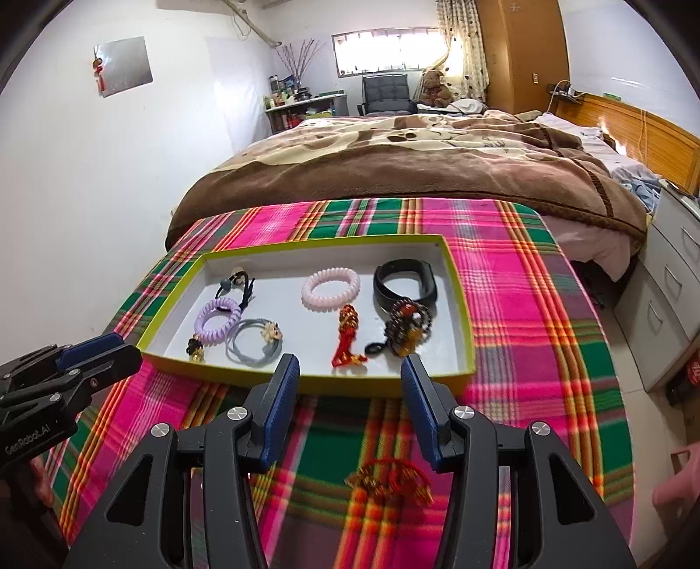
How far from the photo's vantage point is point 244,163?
83.7 cm

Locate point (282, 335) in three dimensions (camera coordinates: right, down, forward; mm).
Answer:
(-56, 35, 223)

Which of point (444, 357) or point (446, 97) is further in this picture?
point (446, 97)

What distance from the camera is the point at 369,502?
0.397ft

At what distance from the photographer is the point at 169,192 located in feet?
4.37

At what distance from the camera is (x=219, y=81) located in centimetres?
147.1

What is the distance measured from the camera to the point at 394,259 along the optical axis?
10.33 inches

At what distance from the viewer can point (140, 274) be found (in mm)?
1194

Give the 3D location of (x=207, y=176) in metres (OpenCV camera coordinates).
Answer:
(-0.520, -0.431, 0.828)

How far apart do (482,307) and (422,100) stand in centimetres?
269.3

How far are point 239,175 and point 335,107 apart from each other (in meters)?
2.01

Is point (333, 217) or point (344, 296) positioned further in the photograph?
point (333, 217)

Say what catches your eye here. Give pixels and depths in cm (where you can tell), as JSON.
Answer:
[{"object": "shallow tray", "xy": [350, 384], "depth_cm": 15.7}, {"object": "red-and-gold ornament", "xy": [390, 482], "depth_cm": 12.6}, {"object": "grey flower hair tie", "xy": [254, 346]}, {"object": "black band", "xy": [405, 282]}, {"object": "brown bead bracelet", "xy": [409, 322]}, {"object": "purple coil bracelet", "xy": [219, 318]}]

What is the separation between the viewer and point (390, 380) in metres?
0.15

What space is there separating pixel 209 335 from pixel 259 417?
0.18m

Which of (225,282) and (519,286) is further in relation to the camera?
(225,282)

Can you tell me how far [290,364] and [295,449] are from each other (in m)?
0.08

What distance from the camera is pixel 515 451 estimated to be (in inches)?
2.39
